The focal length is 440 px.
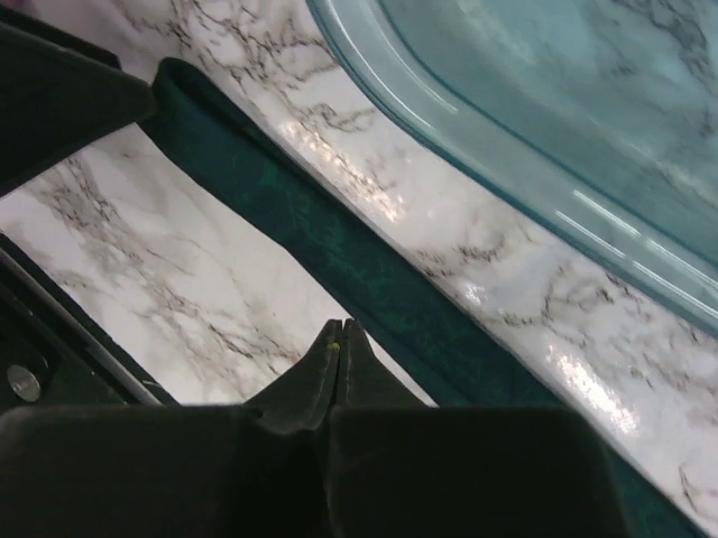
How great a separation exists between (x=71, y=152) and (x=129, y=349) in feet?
0.512

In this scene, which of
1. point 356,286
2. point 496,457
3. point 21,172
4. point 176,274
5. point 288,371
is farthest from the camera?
point 176,274

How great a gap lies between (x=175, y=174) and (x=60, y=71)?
0.081 metres

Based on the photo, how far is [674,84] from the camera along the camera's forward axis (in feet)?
0.492

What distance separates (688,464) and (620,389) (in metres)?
0.045

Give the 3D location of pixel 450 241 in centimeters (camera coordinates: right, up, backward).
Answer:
(3.9, 1.3, -19.2)

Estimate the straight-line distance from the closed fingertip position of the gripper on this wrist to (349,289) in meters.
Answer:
0.060

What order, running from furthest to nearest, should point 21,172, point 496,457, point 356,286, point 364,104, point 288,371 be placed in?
1. point 356,286
2. point 364,104
3. point 21,172
4. point 288,371
5. point 496,457

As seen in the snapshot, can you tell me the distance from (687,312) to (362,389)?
0.505 ft

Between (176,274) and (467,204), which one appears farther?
(176,274)

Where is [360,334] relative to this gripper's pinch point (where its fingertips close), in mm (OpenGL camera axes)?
(6, 2, 23)

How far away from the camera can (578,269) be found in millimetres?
179

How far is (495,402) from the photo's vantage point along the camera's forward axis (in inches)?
7.81

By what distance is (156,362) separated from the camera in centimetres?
27.5

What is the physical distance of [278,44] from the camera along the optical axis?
18.8 centimetres

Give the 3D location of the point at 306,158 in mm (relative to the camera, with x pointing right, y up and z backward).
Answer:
(-25, 51, -201)

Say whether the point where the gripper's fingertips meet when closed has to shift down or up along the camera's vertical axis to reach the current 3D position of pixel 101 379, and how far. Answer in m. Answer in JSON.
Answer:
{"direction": "down", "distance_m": 0.054}

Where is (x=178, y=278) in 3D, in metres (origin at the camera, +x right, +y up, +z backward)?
(-0.103, -0.004, -0.247)

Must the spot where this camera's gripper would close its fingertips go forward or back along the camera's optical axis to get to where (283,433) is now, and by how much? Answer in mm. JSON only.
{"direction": "back", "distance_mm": 108}

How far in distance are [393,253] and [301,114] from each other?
74mm

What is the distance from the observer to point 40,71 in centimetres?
14.3

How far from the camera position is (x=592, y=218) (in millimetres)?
172

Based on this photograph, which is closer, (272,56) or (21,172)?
(21,172)

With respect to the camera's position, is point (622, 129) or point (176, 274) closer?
point (622, 129)

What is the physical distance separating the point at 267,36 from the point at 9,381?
30.8 cm

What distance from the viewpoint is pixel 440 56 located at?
17.0 cm

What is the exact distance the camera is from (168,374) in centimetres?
27.5
